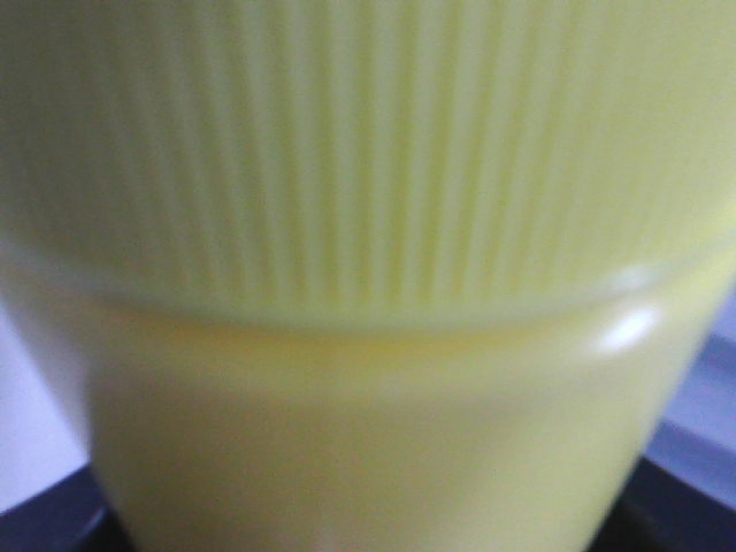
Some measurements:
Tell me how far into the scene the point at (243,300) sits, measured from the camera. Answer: Approx. 7.0 centimeters
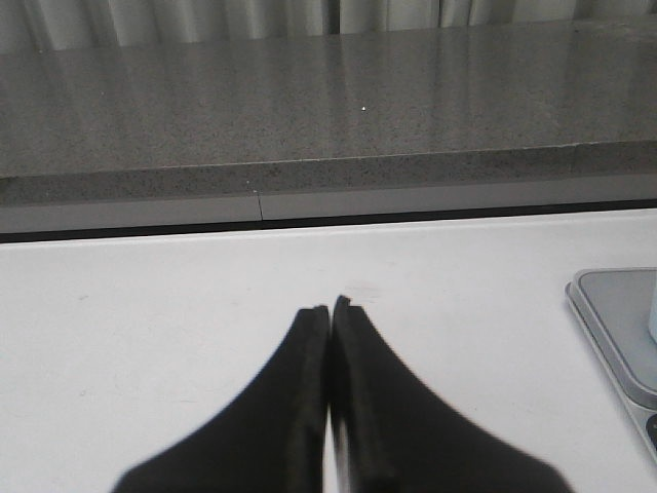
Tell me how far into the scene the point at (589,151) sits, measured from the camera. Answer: Approx. 57.4 centimeters
